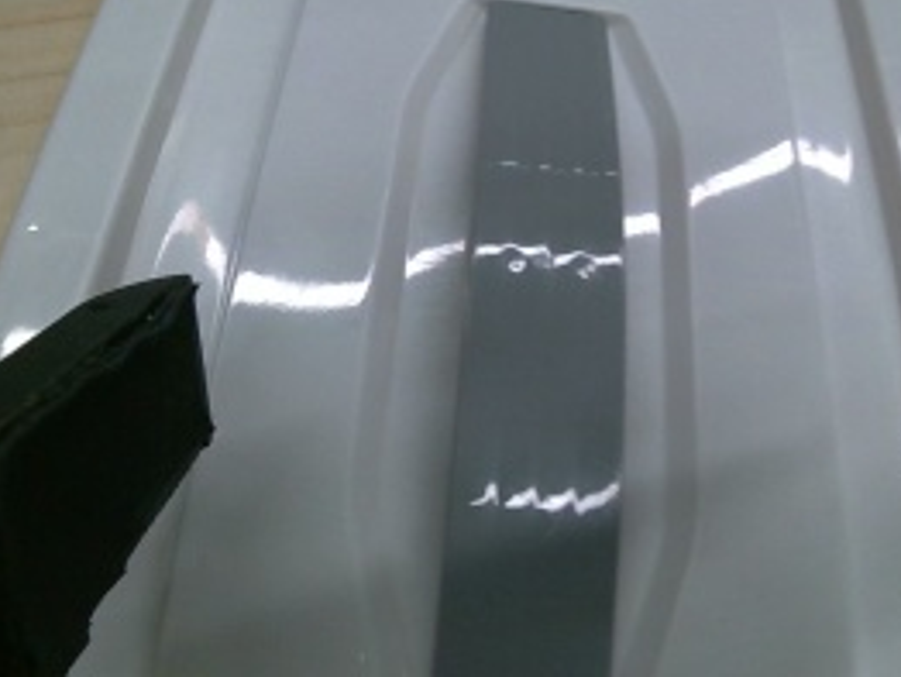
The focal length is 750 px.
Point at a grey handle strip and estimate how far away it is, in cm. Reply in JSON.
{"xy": [531, 544], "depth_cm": 10.6}
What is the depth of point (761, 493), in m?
0.127
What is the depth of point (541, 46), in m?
0.145
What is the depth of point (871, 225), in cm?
15.2
